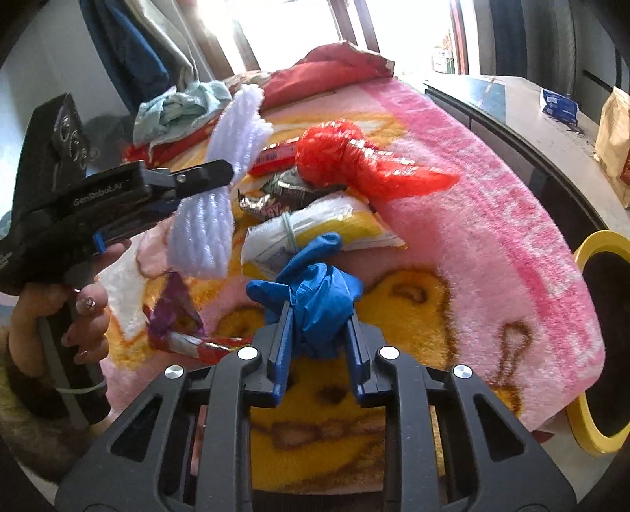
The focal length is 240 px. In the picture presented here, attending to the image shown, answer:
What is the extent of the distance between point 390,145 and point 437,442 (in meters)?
0.267

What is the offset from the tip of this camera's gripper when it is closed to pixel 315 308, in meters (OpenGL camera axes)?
(-0.001, 0.011, 0.024)

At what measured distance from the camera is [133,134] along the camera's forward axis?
442 mm

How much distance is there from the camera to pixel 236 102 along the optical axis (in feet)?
0.494

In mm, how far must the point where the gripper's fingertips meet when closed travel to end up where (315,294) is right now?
25

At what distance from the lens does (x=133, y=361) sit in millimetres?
165

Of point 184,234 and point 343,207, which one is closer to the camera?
point 184,234

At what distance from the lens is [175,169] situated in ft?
1.329

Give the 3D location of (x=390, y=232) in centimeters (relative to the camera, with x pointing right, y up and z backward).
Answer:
(5.0, 1.2, -15.6)

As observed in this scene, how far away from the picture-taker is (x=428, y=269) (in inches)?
5.73

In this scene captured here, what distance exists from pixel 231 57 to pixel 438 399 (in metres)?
1.753

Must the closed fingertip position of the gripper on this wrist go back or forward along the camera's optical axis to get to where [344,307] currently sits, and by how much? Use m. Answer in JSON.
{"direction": "back", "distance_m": 0.026}

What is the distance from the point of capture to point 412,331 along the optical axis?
4.97 inches

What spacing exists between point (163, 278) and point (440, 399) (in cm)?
25.3

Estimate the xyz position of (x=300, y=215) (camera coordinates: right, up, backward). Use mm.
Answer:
(-9, 23, -154)

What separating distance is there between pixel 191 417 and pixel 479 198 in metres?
0.230

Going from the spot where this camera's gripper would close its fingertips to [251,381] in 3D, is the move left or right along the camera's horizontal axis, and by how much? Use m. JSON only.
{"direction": "left", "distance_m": 0.022}

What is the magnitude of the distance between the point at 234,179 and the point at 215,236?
46 millimetres

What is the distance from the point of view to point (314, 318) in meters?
0.103

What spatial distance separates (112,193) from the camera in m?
0.080

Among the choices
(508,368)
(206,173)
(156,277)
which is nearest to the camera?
(508,368)

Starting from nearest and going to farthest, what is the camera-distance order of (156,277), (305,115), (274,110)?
(156,277), (305,115), (274,110)

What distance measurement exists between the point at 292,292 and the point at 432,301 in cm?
8.4

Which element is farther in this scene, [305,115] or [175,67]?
[175,67]

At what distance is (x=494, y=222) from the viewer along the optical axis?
0.487 feet

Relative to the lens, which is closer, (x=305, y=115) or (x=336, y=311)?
(x=336, y=311)

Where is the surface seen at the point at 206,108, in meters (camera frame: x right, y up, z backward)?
(-0.252, 0.330, -0.451)
